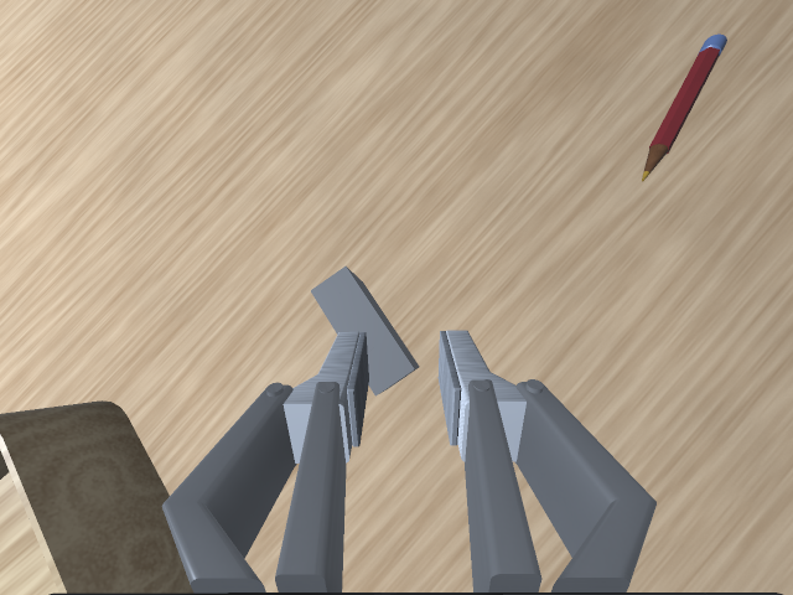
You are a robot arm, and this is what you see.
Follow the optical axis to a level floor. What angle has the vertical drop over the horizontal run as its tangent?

77°

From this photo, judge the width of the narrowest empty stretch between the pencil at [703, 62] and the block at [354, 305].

0.164m

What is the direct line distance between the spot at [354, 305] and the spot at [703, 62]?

0.243m

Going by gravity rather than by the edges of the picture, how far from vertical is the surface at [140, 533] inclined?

0°

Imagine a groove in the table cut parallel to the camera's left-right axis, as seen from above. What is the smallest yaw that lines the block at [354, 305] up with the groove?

56°

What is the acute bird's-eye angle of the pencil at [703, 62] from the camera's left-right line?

60°

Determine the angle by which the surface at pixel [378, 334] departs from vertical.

90°

